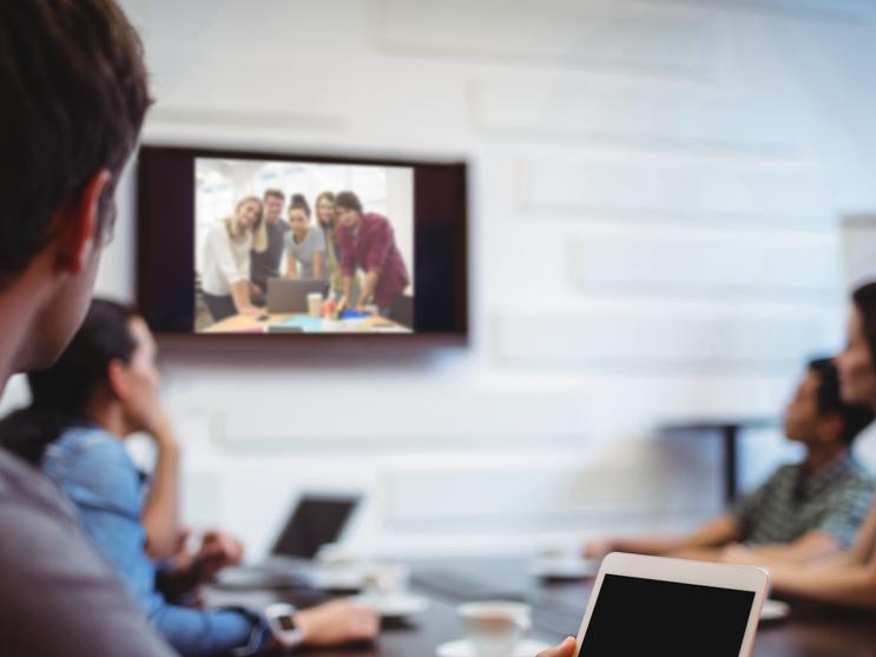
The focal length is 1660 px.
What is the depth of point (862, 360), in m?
2.97
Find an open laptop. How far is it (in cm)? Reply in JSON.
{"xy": [295, 546], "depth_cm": 344.6}
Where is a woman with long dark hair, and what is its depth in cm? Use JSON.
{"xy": [137, 505], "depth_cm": 252.3}
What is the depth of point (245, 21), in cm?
433.3
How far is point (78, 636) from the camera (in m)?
1.32
